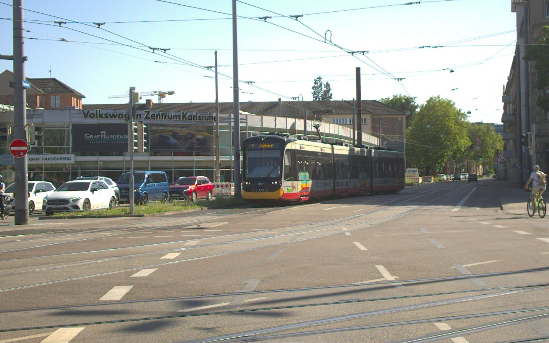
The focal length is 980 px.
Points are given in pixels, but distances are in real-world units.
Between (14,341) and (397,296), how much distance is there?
16.2 ft

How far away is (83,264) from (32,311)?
5621mm

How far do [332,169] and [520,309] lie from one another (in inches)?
1761

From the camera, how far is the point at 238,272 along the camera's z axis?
14452 millimetres

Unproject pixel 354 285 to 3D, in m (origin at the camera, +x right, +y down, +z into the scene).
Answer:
(1.09, 1.55, 12.99)

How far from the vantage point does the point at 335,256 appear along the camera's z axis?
54.9 feet

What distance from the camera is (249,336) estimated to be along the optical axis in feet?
29.6

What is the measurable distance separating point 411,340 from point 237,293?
4.07 m

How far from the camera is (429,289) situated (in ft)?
40.6

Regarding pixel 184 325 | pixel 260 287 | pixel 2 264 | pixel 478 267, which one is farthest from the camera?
pixel 2 264

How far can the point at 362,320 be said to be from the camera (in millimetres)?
9799

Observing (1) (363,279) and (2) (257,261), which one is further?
(2) (257,261)

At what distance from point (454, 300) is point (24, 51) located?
75.1ft

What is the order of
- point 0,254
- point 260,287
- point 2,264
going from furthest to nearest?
point 0,254
point 2,264
point 260,287

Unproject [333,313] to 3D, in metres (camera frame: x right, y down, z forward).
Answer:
(0.64, 1.53, 10.36)

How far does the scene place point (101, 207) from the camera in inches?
1413

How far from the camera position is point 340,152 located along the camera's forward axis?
58.6m

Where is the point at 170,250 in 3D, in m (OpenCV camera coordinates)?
(-2.02, 1.61, 19.32)

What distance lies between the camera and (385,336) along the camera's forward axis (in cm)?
878

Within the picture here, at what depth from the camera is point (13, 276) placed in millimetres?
14484

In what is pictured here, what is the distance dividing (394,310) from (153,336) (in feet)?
9.48

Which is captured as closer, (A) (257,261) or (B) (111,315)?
(B) (111,315)

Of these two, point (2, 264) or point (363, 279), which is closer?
point (363, 279)
